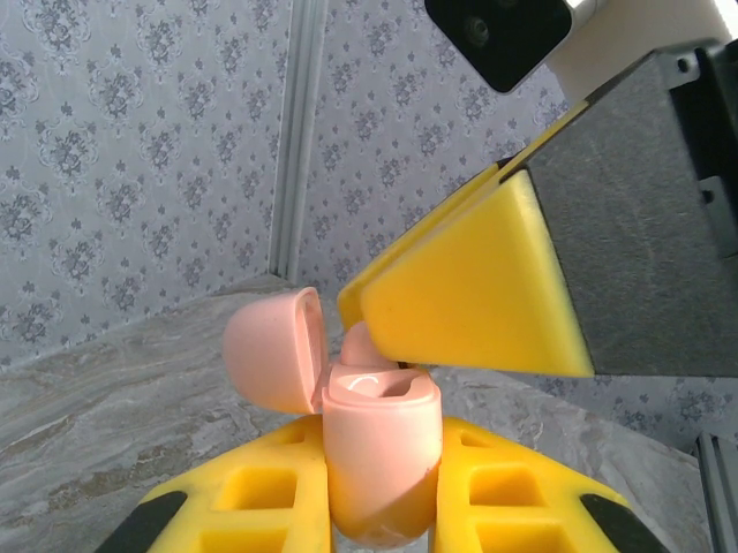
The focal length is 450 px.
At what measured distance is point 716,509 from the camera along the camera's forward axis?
490 mm

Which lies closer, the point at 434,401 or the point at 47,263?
the point at 434,401

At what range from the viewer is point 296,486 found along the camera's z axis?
65 mm

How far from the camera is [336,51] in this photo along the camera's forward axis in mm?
752

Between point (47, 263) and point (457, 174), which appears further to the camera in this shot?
point (457, 174)

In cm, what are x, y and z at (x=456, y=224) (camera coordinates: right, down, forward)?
(1.4, -0.8, 7.0)

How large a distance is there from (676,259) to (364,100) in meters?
0.748

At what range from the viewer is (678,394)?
0.622m

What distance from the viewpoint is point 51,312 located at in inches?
21.38

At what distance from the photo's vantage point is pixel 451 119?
0.692 m

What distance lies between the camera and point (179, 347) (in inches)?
23.36

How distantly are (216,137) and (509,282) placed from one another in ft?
2.267

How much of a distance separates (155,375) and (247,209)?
0.352m

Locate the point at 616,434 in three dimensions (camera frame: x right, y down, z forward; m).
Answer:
(0.324, 0.205, 0.581)

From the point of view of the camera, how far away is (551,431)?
56.6 cm

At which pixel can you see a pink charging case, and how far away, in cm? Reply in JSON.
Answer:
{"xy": [381, 451], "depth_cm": 6.7}

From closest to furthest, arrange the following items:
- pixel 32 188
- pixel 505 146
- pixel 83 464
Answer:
pixel 83 464 → pixel 32 188 → pixel 505 146

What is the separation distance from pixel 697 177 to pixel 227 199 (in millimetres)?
743
